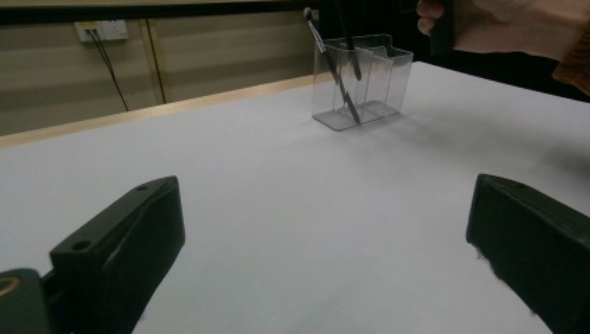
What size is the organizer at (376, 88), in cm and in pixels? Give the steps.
Physical size ~ 12.0 cm
Edge pixels: (362, 36), (362, 123)
Size in pixels = 123 - 36 = 87 px
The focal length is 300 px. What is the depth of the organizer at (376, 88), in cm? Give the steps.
Distance = focal length * physical size / size in pixels = 300 * 12.0 / 87 = 41.4 cm
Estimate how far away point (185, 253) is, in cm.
21.8
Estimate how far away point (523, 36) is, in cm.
31.2
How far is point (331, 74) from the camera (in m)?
0.36
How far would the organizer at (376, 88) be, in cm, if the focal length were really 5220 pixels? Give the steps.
Distance = focal length * physical size / size in pixels = 5220 * 12.0 / 87 = 720.0 cm
